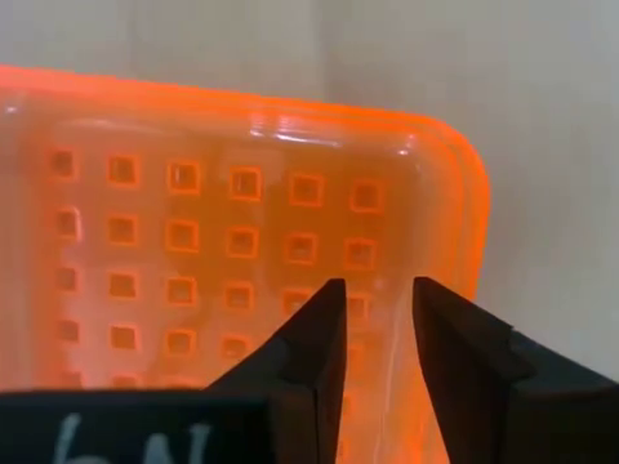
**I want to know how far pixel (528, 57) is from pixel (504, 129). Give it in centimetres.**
1.9 centimetres.

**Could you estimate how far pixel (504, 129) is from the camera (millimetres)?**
114 millimetres.

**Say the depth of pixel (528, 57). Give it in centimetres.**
10.9 centimetres.

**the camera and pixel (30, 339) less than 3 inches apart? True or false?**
False.

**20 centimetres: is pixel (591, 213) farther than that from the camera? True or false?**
False.

